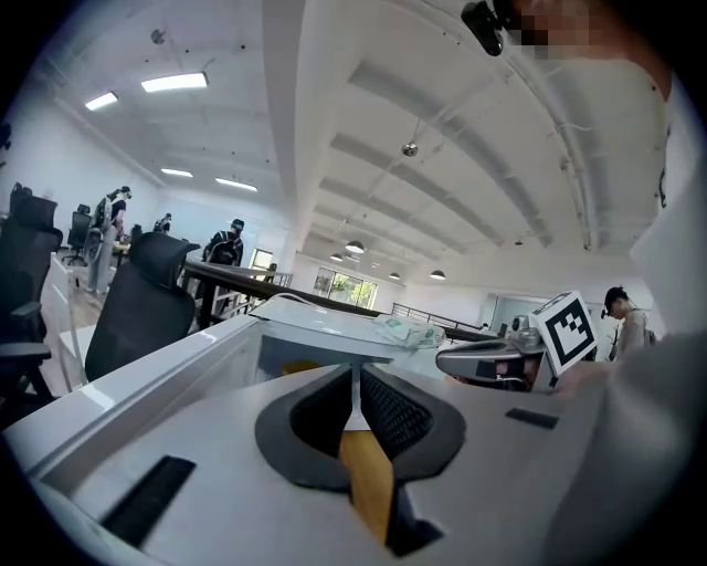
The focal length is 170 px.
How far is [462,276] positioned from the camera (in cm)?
537.9

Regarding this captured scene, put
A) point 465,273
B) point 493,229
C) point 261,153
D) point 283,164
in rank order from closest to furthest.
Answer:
point 283,164 < point 261,153 < point 493,229 < point 465,273

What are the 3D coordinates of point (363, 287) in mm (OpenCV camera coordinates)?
(310, 230, 6056)

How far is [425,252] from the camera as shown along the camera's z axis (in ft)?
20.09

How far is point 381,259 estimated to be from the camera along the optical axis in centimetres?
642.2

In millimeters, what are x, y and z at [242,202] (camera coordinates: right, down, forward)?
(-3381, -2363, 4170)

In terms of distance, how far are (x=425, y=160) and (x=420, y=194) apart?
1.07 meters

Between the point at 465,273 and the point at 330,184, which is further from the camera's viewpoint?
the point at 465,273

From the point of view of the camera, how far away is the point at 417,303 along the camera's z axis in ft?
20.60

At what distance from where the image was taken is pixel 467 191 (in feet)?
9.73

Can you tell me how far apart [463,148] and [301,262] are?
210.44 inches

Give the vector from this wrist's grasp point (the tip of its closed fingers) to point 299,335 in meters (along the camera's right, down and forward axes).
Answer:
(-0.110, 0.046, 0.181)

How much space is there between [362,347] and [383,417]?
0.25 m

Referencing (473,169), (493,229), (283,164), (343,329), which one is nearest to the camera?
(343,329)

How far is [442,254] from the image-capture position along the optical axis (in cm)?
606.3

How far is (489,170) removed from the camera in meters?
2.04

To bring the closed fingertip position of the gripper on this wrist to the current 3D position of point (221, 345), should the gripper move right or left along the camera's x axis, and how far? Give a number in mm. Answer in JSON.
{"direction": "left", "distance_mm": 151}

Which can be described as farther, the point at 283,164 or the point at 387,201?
the point at 387,201

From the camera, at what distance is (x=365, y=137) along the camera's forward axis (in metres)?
2.51

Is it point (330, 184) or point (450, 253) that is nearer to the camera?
point (330, 184)

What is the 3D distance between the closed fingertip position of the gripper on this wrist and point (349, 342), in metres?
0.22

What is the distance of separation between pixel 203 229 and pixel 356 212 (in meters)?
4.68

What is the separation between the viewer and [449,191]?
10.565ft

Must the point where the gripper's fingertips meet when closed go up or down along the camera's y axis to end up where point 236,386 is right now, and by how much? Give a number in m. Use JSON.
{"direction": "down", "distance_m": 0.114}

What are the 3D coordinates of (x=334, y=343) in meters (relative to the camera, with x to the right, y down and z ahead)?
(-0.041, 0.118, 0.307)

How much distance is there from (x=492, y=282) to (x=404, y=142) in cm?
494.9

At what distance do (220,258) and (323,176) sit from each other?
3.50 m
